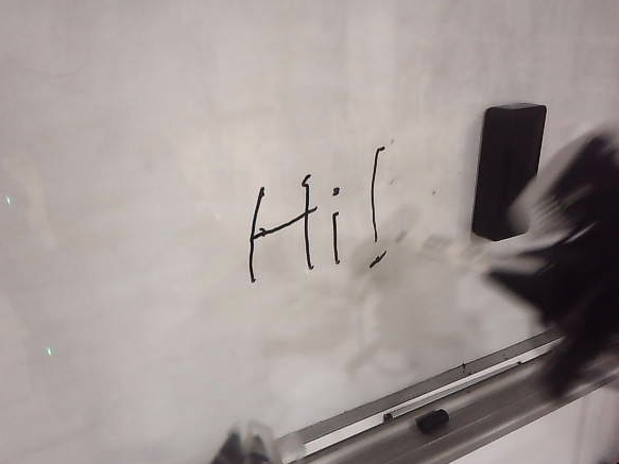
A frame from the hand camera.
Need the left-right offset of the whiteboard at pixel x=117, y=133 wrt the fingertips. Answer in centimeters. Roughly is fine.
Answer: Around 10cm left.
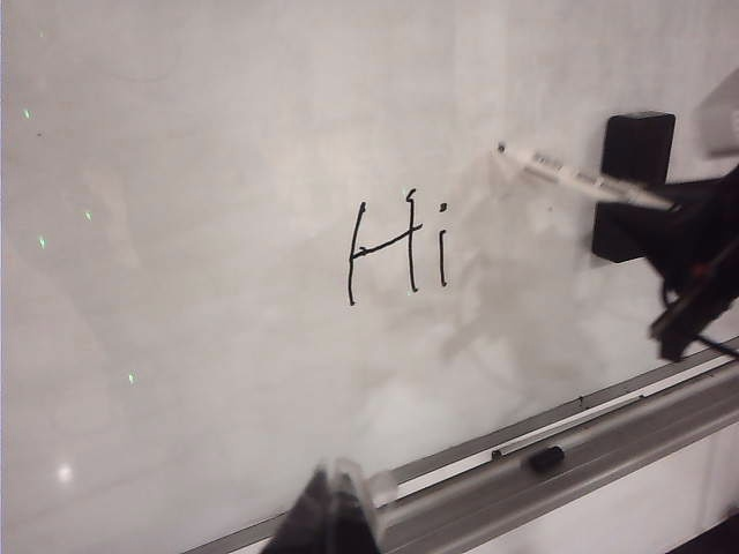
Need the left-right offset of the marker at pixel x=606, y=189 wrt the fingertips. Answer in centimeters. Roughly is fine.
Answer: Around 15cm right.
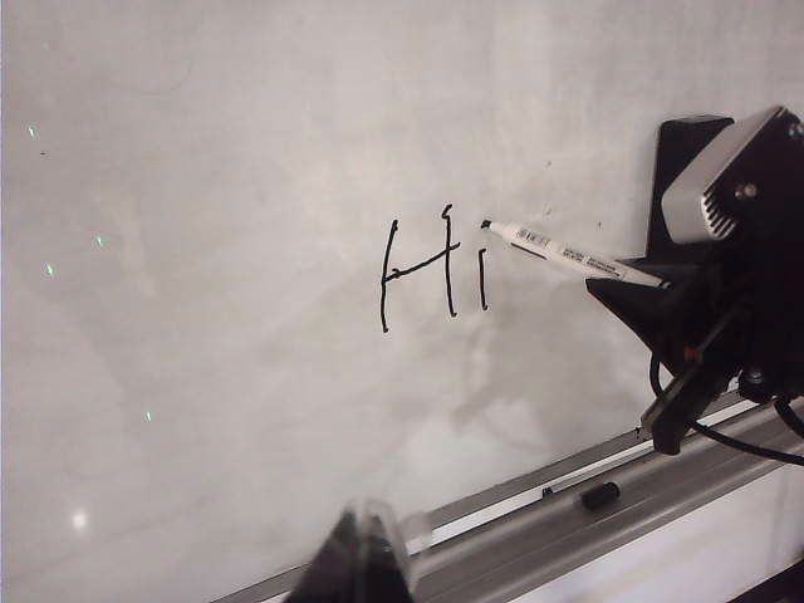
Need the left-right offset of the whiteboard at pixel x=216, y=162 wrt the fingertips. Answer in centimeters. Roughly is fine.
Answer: Around 10cm left.
